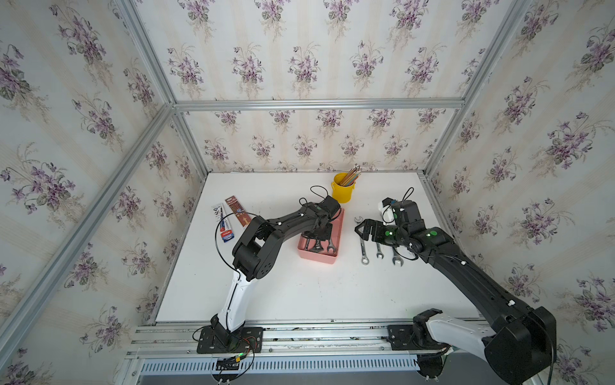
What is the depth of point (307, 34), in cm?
80.8
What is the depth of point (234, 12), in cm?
75.3
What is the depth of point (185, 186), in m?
1.093
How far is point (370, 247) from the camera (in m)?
0.957
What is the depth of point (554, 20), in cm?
64.9
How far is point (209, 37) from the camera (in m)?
0.798
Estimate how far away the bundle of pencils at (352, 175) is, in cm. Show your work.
Opposite edges: (345, 186), (358, 164)
Real size ≈ 11.3 cm
Size in pixels = √((358 - 345)² + (186 - 164)²) = 26 px
Focal length ≈ 230 px
Distance = focal length × real size / size in pixels = 230 × 11.3 / 26 = 100.0 cm
